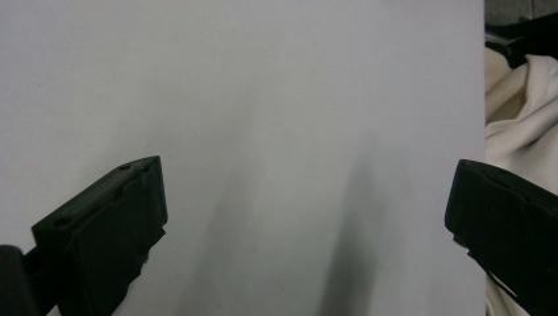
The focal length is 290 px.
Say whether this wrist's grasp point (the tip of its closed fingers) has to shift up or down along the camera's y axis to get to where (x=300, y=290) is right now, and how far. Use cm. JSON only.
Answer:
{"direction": "down", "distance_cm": 4.7}

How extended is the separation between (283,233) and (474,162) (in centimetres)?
7.6

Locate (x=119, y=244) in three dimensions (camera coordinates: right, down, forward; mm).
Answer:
(-38, 20, 67)

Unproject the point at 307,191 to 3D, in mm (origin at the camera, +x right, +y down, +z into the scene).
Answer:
(13, 15, 134)

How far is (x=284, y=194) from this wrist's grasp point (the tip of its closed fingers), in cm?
2.2

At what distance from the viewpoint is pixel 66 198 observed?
12.0 centimetres

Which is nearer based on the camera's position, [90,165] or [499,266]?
[499,266]

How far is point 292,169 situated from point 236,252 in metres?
0.045

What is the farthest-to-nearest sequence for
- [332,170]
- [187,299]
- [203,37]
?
[203,37] → [332,170] → [187,299]

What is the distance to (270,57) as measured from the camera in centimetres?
16.1

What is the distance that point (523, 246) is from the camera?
0.216 feet

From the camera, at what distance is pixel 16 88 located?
0.447 ft

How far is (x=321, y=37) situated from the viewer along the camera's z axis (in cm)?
17.1

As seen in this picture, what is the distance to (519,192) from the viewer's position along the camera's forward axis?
0.219ft

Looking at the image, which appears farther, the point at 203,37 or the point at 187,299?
the point at 203,37

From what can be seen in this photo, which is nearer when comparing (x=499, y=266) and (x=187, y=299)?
(x=499, y=266)

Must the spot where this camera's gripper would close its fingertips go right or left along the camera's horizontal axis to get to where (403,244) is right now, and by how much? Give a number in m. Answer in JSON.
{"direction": "right", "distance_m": 0.047}

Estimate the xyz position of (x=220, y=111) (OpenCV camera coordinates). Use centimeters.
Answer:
(-3.0, -2.4, 14.4)

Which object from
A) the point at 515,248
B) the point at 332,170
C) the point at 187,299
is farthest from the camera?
the point at 332,170

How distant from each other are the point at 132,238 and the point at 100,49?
12.5 centimetres

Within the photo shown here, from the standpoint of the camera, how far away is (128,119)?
0.450 feet

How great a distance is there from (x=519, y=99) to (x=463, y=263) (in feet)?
0.532

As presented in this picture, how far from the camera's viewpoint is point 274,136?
0.467 feet

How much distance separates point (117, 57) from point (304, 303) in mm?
151

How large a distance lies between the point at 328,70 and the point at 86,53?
0.426 feet

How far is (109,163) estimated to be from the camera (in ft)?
0.419

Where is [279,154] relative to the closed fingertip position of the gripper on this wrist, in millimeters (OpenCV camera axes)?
(-9, -9, 26)
